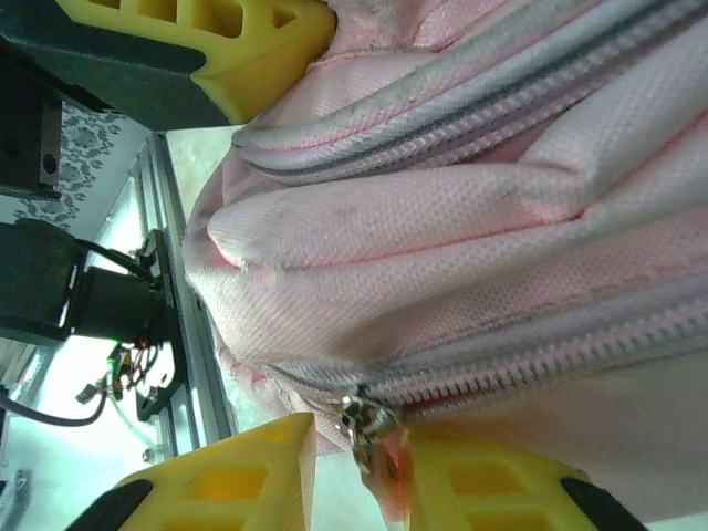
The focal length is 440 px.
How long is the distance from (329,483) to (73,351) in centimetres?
52.1

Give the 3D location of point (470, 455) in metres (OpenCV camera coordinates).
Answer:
(0.019, 0.031, 0.072)

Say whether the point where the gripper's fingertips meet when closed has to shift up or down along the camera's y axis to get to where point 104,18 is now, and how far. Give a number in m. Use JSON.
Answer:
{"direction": "up", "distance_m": 0.087}

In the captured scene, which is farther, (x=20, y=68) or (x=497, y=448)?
(x=20, y=68)

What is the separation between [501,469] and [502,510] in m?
0.012

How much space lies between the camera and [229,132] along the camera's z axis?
41.3 cm

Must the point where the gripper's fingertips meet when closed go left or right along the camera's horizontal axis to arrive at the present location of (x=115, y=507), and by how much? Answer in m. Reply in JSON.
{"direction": "left", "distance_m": 0.032}

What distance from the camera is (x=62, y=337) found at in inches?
13.53

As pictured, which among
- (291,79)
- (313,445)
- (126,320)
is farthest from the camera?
(126,320)

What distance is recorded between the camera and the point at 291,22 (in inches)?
3.99

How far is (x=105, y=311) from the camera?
361 mm

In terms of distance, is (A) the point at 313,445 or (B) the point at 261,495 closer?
(B) the point at 261,495

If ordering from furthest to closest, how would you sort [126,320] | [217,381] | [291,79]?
[126,320]
[217,381]
[291,79]

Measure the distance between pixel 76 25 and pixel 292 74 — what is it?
0.151ft

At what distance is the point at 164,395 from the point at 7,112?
0.291 metres

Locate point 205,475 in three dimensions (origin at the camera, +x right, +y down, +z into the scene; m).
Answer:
(-0.023, 0.032, 0.068)

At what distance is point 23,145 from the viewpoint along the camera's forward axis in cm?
11.1

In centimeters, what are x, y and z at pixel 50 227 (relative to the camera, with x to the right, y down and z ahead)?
(-23.7, -3.3, 33.6)

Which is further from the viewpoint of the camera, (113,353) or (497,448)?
(113,353)

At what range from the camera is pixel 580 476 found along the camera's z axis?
6.5 cm

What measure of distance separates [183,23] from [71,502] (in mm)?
518

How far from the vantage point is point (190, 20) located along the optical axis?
3.69 inches

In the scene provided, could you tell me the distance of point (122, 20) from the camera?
8.9 centimetres

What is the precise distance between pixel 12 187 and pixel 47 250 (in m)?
0.262

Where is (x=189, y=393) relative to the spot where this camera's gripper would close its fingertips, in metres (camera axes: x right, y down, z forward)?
(-0.128, 0.060, 0.242)

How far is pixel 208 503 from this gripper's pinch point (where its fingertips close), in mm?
40

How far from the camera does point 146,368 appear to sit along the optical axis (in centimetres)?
38.1
